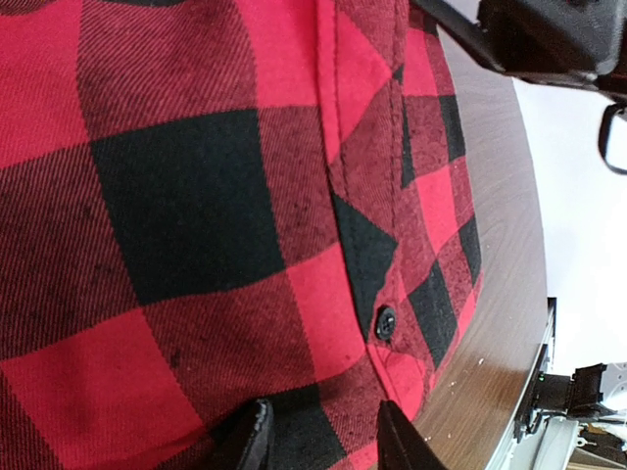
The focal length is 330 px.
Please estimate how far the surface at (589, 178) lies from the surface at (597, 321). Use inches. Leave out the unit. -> 11.9
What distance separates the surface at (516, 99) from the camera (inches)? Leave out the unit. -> 17.3
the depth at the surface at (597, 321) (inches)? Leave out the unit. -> 20.1
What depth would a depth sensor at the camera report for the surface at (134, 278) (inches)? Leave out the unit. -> 2.5
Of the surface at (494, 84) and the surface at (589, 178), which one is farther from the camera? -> surface at (589, 178)
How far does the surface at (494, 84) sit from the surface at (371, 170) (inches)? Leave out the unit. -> 14.3
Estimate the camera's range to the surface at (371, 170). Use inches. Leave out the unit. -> 4.3
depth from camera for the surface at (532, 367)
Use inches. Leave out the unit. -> 17.4
